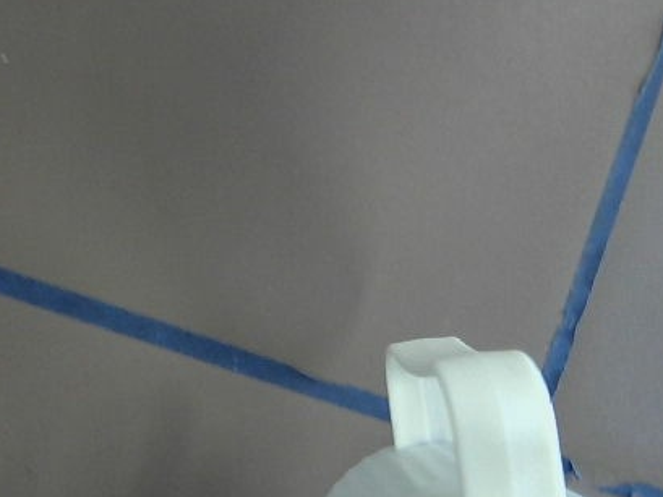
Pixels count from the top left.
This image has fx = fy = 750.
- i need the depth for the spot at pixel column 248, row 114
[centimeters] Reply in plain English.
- The camera is separated from the spot at pixel column 248, row 114 by 30.9 cm.
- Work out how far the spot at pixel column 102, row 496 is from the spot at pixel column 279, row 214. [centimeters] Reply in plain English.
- The spot at pixel column 102, row 496 and the spot at pixel column 279, row 214 are 13.7 cm apart.
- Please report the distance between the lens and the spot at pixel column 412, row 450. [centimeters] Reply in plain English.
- In camera coordinates, the spot at pixel column 412, row 450 has a depth of 16.2 cm.
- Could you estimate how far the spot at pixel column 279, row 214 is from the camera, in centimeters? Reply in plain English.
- The camera sees the spot at pixel column 279, row 214 at a depth of 31.4 cm.
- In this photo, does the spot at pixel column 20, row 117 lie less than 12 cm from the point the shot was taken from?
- No.
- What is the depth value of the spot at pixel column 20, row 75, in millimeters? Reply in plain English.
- The distance from the camera to the spot at pixel column 20, row 75 is 288 mm.
